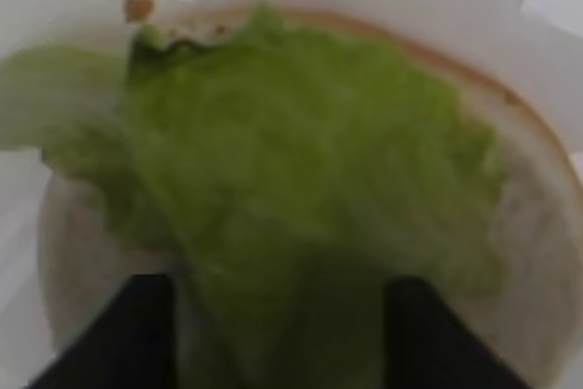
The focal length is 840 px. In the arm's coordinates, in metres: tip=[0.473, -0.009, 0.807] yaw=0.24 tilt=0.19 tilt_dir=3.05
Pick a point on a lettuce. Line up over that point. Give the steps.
Lettuce: pixel (297, 169)
Going straight down, the gripper lands at: (281, 344)
Error right in the image ≈ 0.002 m
Error up in the image ≈ 0.027 m
Image right, in the arm's axes = (cos(yaw), sin(yaw)) = (cos(0.24), sin(0.24)) = (0.971, 0.238)
Image up, in the arm's axes = (-sin(yaw), cos(yaw)) = (-0.238, 0.971)
Move = error right * image right + error up * image up = 0.002 * (0.971, 0.238) + 0.027 * (-0.238, 0.971) = (-0.004, 0.027) m
Target = tip + move = (0.473, -0.009) + (-0.004, 0.027) = (0.469, 0.018) m
Distance to move = sqrt((-0.004)^2 + 0.027^2) = 0.027 m
Lined up to begin with (within 0.02 m)? 0.027 >= 0.02, so no
